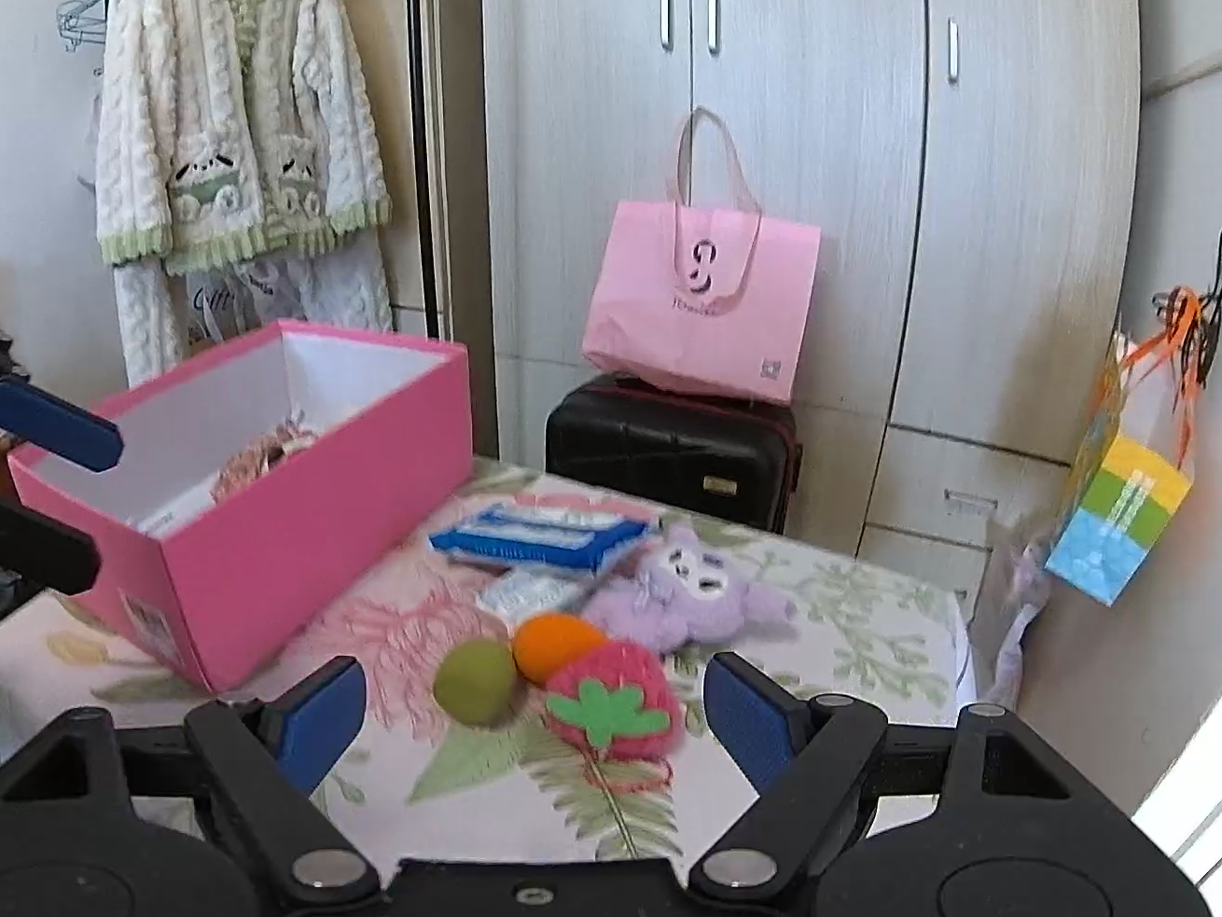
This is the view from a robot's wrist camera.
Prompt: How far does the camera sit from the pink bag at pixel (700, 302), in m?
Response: Around 0.928 m.

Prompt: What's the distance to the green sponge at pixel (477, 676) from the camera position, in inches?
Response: It's about 13.2 in away.

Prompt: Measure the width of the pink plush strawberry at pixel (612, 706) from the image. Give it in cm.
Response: Around 6.1 cm, I'd say.

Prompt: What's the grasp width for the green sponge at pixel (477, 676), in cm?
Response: It's about 4.0 cm across.

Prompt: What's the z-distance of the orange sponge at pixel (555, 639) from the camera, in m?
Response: Around 0.348 m.

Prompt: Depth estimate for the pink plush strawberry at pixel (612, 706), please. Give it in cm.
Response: 30.8 cm from the camera.

